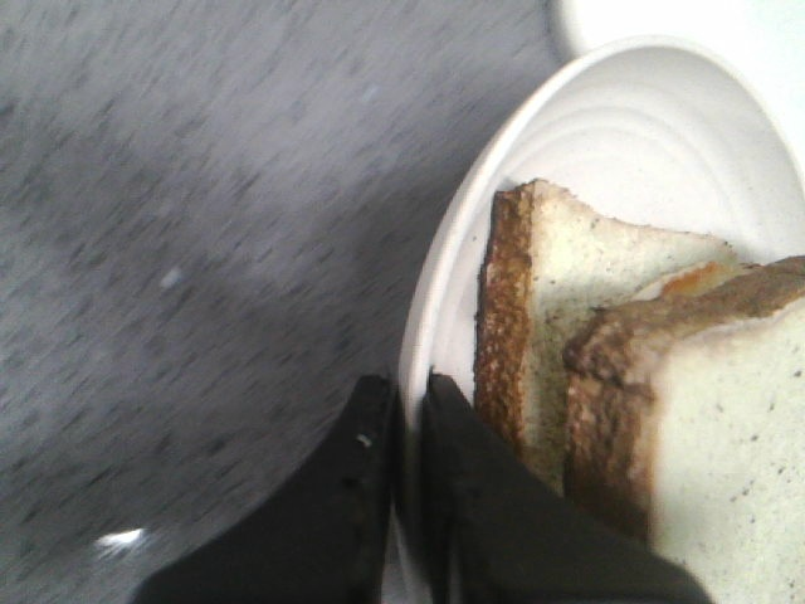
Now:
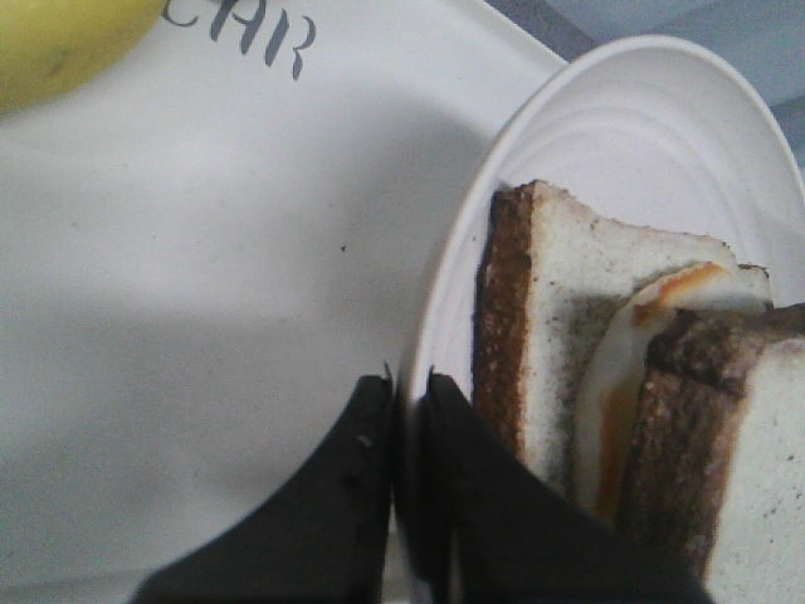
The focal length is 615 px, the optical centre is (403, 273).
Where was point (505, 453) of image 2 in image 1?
on the gripper
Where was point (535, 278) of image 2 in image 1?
moved
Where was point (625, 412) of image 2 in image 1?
out of view
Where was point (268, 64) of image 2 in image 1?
out of view
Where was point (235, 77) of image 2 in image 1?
out of view
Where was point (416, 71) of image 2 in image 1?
out of view
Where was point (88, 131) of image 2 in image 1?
out of view
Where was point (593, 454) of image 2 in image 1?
out of view
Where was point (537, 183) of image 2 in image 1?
moved
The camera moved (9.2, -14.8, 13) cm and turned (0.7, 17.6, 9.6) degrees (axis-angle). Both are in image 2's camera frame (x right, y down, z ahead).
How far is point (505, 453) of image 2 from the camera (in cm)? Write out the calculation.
In image 1: it moves with the camera, so can't triangulate
Depth by eye ≈ 8.9 cm
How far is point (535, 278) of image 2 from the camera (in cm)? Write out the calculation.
In image 1: it moved, so can't triangulate
Depth by eye ≈ 14.0 cm
